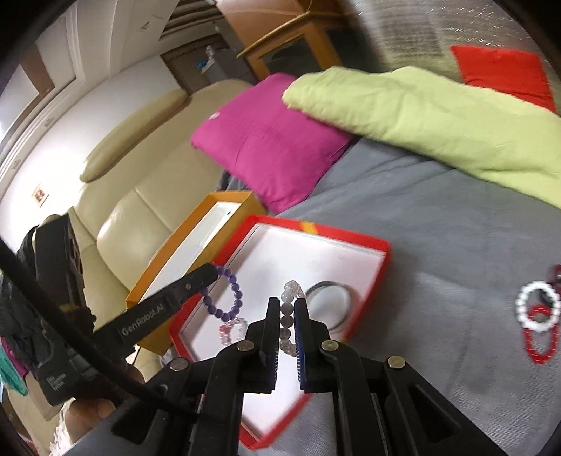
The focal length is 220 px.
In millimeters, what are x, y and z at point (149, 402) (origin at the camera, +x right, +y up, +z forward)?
(-35, -41, 37)

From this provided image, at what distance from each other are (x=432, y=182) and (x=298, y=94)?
0.305 metres

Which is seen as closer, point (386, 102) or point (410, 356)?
point (410, 356)

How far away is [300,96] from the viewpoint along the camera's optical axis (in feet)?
1.170

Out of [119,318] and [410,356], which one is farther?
[410,356]

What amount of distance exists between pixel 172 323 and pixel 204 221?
25.3 centimetres

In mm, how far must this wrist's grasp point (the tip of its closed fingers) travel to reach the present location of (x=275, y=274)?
180

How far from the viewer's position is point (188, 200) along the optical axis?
0.543 meters

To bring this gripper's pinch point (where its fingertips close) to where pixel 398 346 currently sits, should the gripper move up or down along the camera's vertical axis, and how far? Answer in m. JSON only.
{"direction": "down", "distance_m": 0.061}

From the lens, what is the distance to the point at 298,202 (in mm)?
401

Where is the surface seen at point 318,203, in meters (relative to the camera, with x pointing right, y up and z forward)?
(0.059, 0.075, 0.360)

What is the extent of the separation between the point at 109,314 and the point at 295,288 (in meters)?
0.658

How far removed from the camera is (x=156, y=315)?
10.5cm

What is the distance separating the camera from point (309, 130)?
40.1 cm

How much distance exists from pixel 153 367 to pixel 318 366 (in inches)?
17.99

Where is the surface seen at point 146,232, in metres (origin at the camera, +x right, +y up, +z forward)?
(-0.381, 0.041, 0.504)

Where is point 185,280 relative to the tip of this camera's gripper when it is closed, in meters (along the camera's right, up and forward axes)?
(-0.080, 0.009, 0.029)

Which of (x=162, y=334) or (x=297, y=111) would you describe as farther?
(x=297, y=111)

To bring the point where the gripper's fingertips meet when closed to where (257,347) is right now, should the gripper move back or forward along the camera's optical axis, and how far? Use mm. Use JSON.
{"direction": "back", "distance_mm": 53}

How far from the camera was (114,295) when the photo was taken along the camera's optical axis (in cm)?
49.1

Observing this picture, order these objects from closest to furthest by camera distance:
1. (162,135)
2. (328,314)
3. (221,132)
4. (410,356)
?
(410,356) < (328,314) < (221,132) < (162,135)

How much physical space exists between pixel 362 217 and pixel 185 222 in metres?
0.414

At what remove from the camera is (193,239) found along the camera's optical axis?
1.548 ft

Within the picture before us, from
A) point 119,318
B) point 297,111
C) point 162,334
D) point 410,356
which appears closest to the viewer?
point 119,318

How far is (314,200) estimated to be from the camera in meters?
0.363

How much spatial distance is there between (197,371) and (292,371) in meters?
0.170

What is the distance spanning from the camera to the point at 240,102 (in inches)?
18.58
